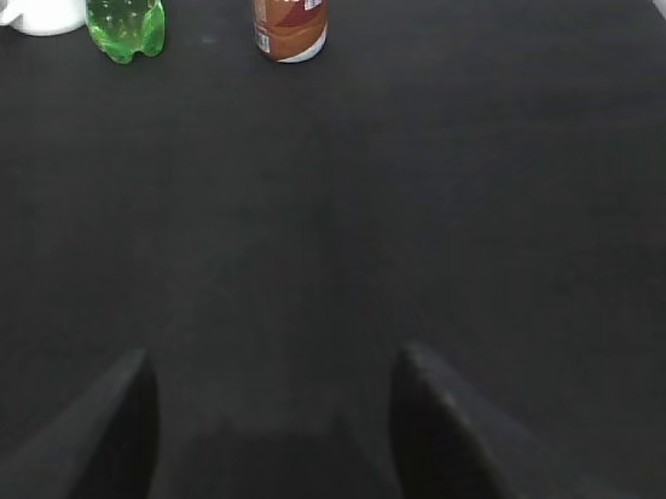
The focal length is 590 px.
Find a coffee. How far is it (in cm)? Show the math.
Location: (288, 27)
Opposite edges: (254, 32), (326, 32)
Size in the image = 326 − 254 = 72 px
Physical size ≈ 5.3 cm
Depth = focal length × physical size / size in the image = 590 × 5.3 / 72 = 43.4 cm
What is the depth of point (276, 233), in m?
0.354
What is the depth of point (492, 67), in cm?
42.3
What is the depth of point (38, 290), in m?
0.346
